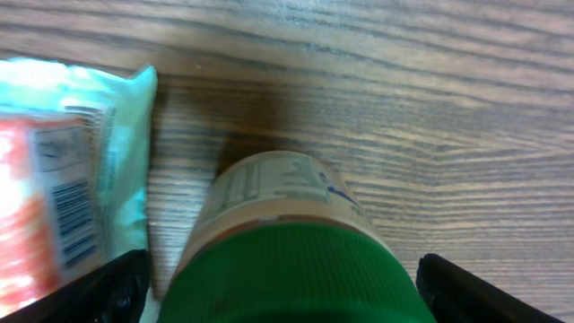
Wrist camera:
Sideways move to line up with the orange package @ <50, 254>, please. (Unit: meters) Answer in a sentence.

Centering the tool tip on the orange package @ <50, 254> calls for a sideways translation of 0.063 m to the left.

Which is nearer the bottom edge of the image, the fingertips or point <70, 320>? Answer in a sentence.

Point <70, 320> is nearer the bottom of the image than the fingertips.

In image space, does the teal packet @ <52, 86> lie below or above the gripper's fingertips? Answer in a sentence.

The teal packet @ <52, 86> appears above the gripper's fingertips in the image.

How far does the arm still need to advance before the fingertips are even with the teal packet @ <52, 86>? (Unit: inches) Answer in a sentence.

In the gripper's forward direction, the gap from the tips to the teal packet @ <52, 86> measures 1.2 in.

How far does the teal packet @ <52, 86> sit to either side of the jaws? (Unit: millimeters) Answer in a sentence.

Compared with the fingertips, the teal packet @ <52, 86> sits off to the side by 81 mm to the left.

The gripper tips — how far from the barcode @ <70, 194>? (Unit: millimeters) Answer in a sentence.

From the fingertips, the distance to the barcode @ <70, 194> comes to 67 mm.

